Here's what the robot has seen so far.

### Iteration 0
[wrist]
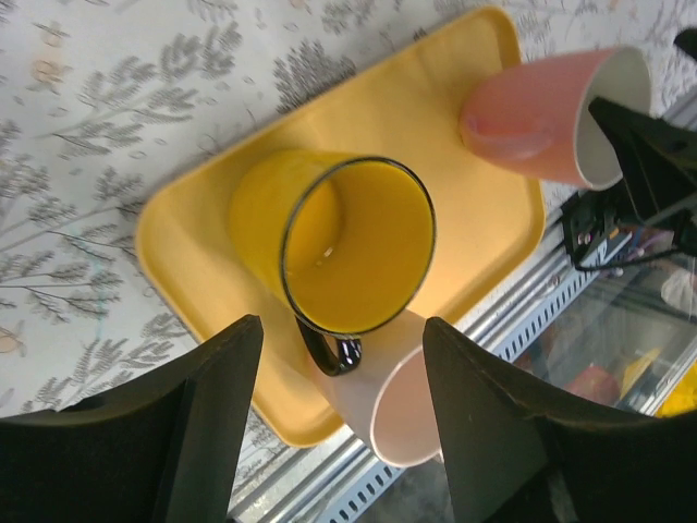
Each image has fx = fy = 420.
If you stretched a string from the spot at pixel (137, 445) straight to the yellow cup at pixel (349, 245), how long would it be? I'd say 21.4 cm.
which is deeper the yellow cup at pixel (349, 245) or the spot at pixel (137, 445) The yellow cup at pixel (349, 245) is further away.
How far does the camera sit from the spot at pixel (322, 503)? 36.4 cm or so.
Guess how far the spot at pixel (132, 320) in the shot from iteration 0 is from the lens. That's 23.7 cm.

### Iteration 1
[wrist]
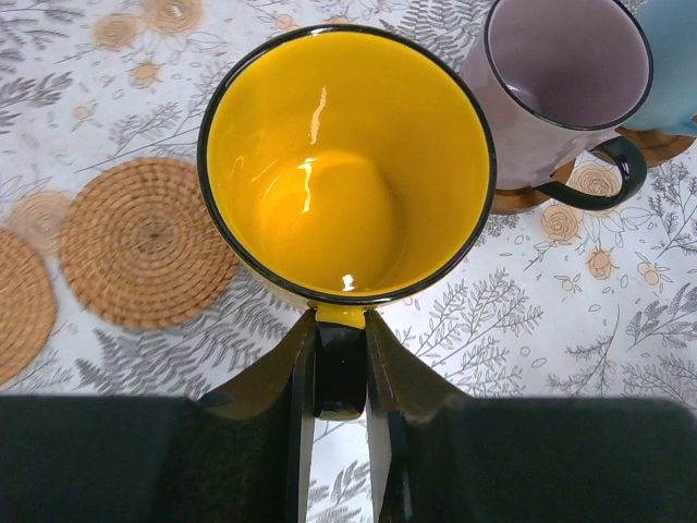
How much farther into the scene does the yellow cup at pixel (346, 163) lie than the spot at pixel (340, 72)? The yellow cup at pixel (346, 163) is farther by 3.7 cm.
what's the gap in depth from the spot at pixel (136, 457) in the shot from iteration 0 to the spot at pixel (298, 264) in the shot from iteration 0 Close to 20.9 cm.
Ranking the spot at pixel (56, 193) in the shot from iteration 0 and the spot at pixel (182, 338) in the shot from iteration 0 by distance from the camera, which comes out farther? The spot at pixel (182, 338) in the shot from iteration 0 is further.
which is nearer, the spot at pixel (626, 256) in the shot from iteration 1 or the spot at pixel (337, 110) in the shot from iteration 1 The spot at pixel (337, 110) in the shot from iteration 1.
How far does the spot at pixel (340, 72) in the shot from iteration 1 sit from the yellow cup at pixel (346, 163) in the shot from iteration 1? They're about 4.3 cm apart.
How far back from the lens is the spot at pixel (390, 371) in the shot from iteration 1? Its depth is about 9.3 cm.
